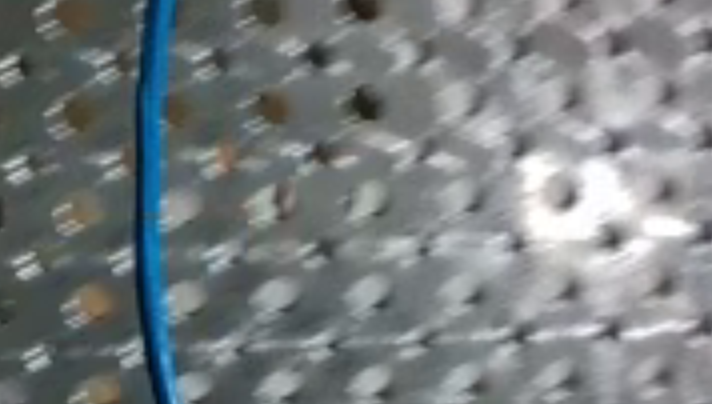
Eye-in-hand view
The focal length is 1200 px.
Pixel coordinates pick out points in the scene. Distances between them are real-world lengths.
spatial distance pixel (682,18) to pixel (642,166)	3.0 cm
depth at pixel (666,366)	26.6 cm
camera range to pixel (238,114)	24.9 cm
